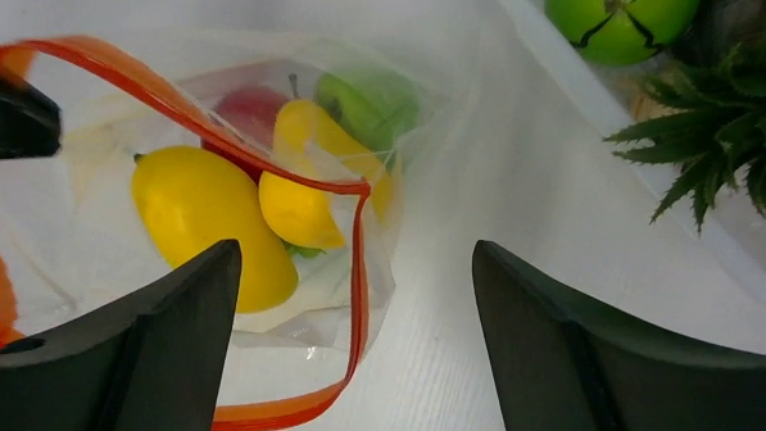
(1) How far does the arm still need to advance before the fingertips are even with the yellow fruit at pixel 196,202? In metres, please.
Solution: Approximately 0.093m.
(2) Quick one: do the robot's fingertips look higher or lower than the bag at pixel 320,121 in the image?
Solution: The robot's fingertips are lower in the image.
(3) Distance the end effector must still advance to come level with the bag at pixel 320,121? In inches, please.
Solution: Estimated 5.4in.
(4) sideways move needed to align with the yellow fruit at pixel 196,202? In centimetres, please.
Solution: Around 8.9cm to the left.
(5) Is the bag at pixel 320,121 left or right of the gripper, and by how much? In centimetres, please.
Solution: 2.1cm to the left.
